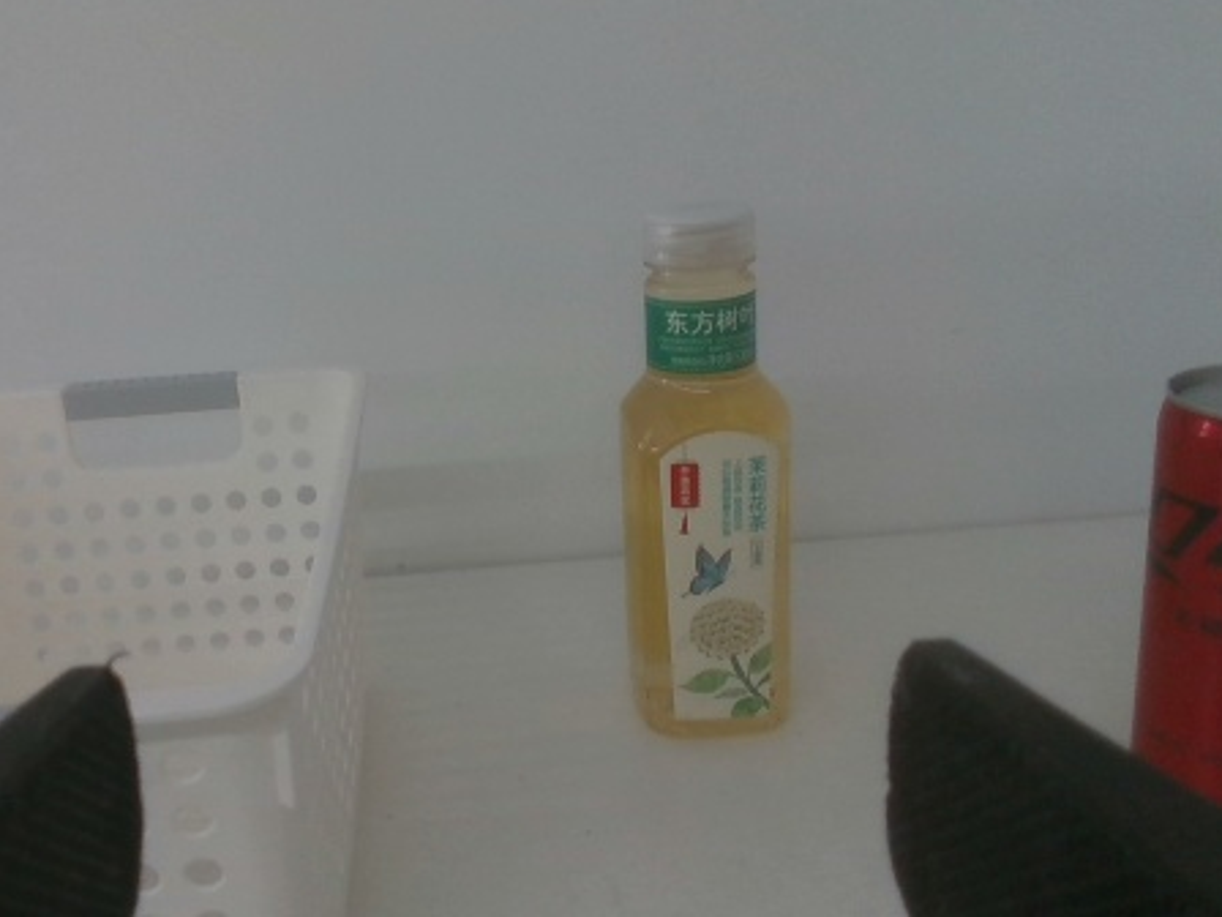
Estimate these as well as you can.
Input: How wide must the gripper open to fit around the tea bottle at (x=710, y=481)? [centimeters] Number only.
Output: 6.0
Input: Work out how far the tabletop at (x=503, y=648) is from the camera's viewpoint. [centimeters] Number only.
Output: 58.0
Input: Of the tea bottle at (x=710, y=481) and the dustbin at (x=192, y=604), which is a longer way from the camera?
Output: dustbin
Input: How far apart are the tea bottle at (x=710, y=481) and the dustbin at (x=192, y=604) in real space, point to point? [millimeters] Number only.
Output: 242
